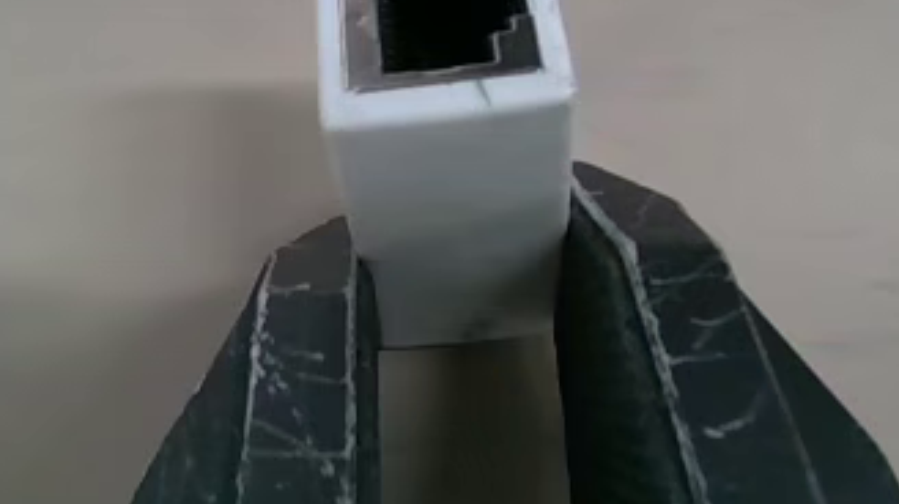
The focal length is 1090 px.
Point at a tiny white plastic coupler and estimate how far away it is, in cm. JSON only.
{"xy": [442, 97], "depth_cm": 7.7}
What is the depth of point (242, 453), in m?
0.07
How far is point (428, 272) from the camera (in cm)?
8.9
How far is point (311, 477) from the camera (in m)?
0.06
